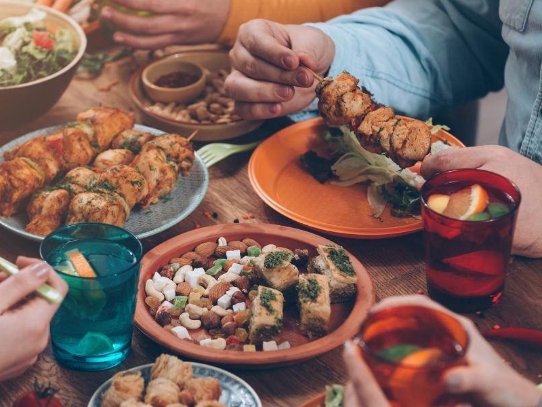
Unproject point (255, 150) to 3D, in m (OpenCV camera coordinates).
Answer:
(-0.06, -0.20, 2.73)

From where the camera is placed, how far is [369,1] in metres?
3.71

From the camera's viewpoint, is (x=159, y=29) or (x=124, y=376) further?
(x=159, y=29)

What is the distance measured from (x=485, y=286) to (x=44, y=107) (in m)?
1.88

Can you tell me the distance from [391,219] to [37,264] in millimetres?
1322

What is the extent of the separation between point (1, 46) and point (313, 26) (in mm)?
1368

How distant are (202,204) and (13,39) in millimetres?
1243

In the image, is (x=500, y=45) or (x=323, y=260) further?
(x=500, y=45)

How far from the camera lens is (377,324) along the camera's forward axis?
1.42 m

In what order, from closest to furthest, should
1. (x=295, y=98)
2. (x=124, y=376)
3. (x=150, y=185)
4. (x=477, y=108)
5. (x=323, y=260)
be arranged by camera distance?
(x=124, y=376) → (x=323, y=260) → (x=150, y=185) → (x=295, y=98) → (x=477, y=108)

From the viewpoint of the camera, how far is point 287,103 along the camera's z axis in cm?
291

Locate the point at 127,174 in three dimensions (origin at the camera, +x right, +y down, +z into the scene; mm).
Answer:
(-493, -99, 2420)

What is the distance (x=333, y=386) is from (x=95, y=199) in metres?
1.04

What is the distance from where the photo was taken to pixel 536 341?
1967mm

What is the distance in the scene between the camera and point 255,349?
6.18ft

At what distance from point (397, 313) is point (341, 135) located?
4.94 ft

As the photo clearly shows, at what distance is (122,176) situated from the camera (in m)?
2.41

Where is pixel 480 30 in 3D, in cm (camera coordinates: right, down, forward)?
(95, -79, 333)

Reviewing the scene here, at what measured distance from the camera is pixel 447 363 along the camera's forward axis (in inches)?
50.4

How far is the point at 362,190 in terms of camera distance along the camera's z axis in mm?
2677

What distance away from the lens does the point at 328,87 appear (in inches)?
100

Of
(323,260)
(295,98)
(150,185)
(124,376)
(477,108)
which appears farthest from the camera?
(477,108)

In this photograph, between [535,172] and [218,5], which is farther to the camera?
[218,5]
